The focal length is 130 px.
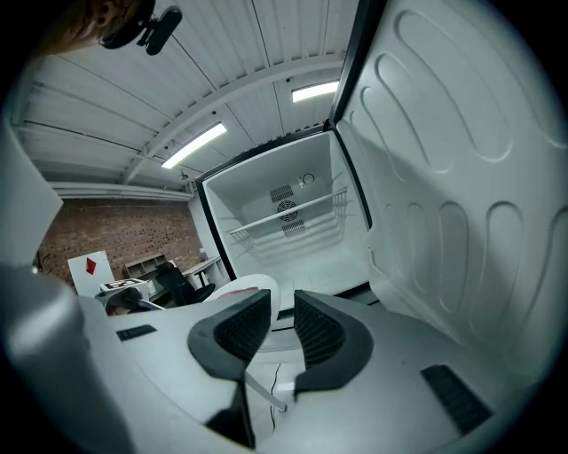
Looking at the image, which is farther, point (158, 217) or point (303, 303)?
point (158, 217)

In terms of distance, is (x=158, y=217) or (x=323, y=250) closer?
(x=323, y=250)

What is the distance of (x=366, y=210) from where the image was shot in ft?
0.935

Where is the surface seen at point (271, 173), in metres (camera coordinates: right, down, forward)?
(-0.035, -0.165, 0.428)

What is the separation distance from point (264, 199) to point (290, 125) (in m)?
2.873

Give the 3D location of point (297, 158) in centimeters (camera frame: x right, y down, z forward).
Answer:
(4.8, -19.6, 38.0)

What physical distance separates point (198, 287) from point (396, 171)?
2949 mm

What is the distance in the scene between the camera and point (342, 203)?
1.325 ft

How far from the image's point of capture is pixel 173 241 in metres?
2.564

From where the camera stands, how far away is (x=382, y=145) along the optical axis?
0.158m

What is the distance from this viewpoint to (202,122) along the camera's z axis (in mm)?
1585

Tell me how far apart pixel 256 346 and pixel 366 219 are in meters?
0.334

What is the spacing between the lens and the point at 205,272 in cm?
287.8

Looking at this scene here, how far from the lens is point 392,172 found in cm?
16.0

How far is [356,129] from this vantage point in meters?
0.197

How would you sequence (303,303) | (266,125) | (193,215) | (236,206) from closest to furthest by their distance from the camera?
(303,303) → (236,206) → (266,125) → (193,215)

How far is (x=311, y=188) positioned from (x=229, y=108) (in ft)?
6.835
